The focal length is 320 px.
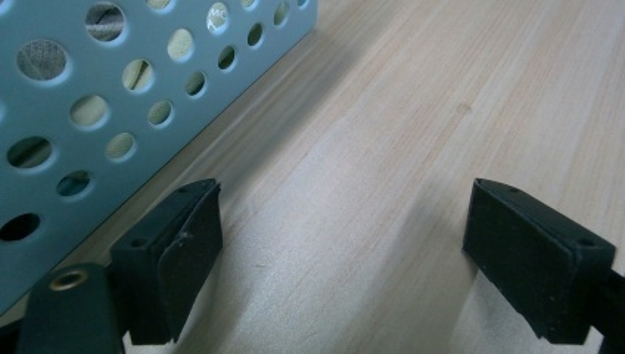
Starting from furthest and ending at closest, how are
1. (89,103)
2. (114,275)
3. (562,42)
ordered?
(562,42), (89,103), (114,275)

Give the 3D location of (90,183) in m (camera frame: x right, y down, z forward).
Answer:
(-0.062, 0.002, 0.089)

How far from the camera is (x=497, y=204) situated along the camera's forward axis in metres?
0.076

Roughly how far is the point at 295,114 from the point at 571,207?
10.4 cm

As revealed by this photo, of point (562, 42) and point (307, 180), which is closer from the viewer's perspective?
point (307, 180)

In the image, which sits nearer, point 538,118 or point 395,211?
point 395,211

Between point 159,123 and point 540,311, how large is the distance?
4.43 inches

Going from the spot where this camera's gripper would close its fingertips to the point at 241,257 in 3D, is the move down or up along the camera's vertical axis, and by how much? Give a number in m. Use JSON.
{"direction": "down", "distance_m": 0.018}

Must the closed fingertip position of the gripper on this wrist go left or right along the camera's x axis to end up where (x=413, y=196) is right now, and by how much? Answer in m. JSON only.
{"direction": "right", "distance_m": 0.025}

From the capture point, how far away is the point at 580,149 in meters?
0.122

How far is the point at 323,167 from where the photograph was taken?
0.116 meters

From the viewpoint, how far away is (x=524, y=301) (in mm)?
70

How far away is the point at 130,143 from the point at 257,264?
5.6 centimetres

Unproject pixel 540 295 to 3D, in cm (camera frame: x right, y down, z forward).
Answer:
(4.7, 2.4, 6.6)

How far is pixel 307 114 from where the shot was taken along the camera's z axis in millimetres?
128

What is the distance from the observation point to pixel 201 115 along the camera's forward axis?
11.3 centimetres

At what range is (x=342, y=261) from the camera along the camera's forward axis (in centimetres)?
10.0

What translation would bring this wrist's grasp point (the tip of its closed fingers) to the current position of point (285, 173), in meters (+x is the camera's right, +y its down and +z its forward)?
(-0.019, -0.009, 0.001)

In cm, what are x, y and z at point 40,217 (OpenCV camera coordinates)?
(-7.0, 1.0, 8.2)

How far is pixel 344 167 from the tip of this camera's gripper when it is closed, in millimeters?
11

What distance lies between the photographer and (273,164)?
0.381 ft

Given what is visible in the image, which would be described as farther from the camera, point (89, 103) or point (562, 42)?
point (562, 42)

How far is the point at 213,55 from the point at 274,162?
41 mm

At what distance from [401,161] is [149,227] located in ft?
0.282

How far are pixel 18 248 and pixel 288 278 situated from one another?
0.071m

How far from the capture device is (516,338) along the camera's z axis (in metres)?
0.090

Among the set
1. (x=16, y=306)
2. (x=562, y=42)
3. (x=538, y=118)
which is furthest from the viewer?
(x=562, y=42)
